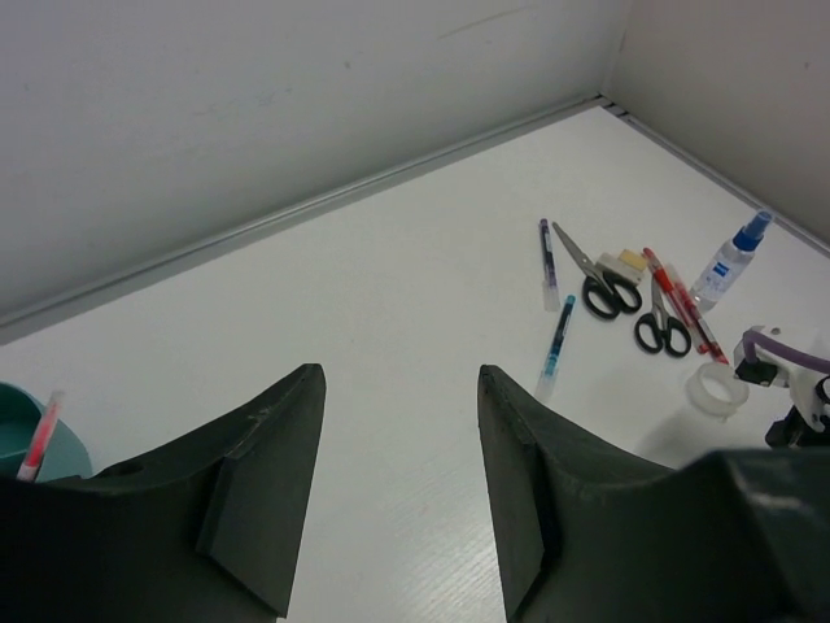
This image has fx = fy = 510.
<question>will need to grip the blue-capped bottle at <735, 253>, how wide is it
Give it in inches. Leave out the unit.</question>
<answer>1.2</answer>
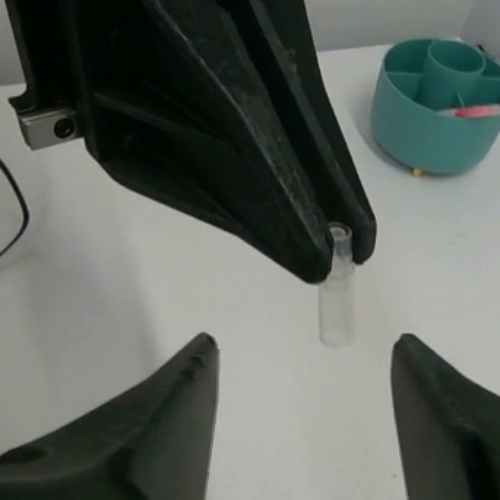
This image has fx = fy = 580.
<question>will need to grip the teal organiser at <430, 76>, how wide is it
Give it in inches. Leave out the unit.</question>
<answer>5.4</answer>
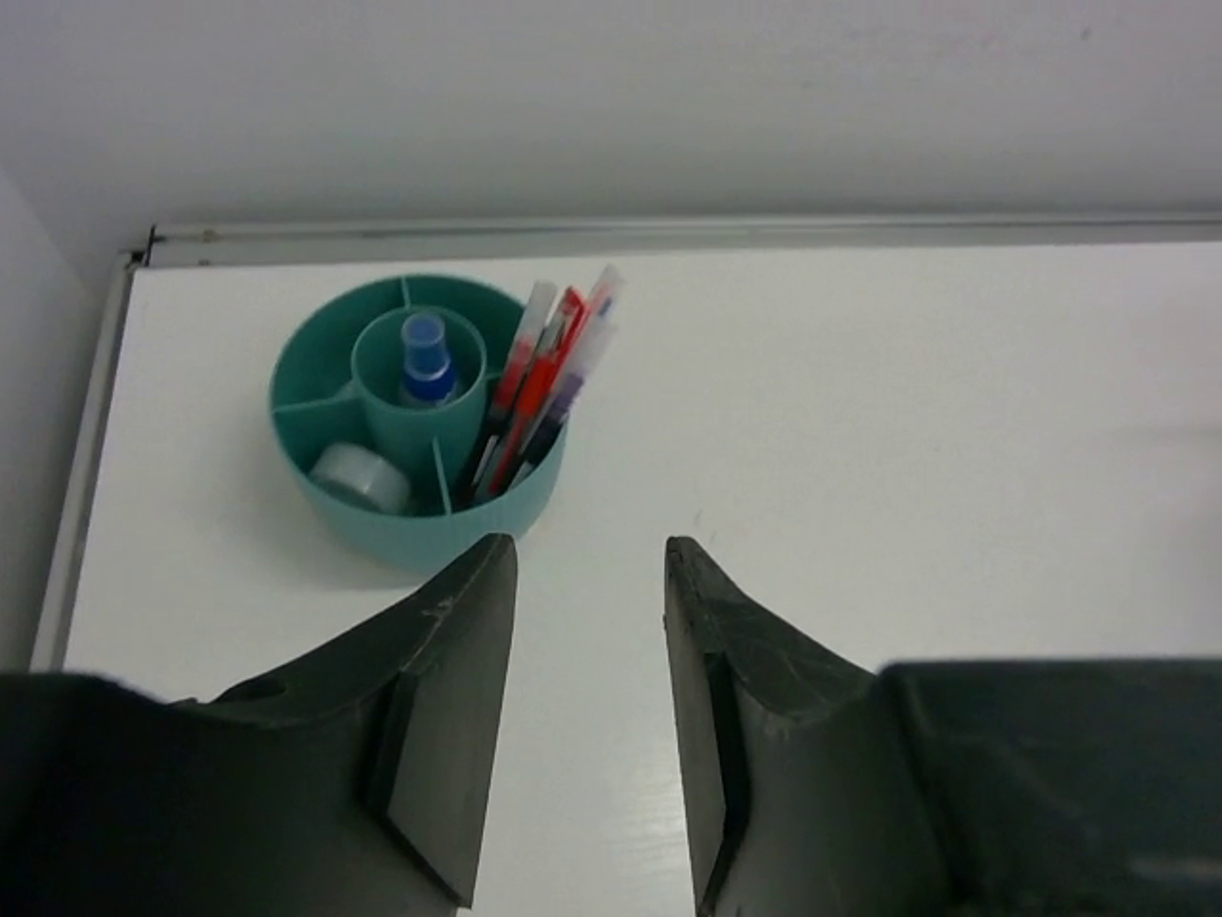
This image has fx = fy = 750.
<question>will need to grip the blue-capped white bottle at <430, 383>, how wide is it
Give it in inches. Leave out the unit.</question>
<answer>0.8</answer>
